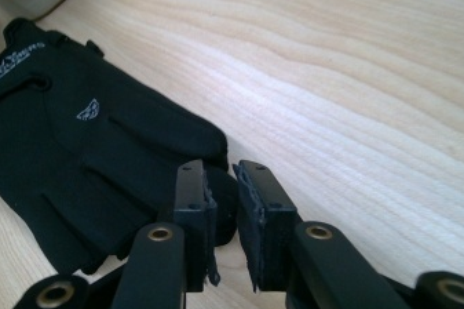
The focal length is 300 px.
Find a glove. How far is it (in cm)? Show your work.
Pixel: (75, 140)
Opposite edges: (15, 211), (157, 93)
Apparent size = √((157 − 15)² + (211 − 93)²) = 185 px
Real size ≈ 10.6 cm
Distance = focal length × real size ÷ apparent size = 300 × 10.6 ÷ 185 = 17.2 cm
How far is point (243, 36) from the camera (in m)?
0.20
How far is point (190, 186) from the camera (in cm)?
8.4
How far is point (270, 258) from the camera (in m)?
0.07
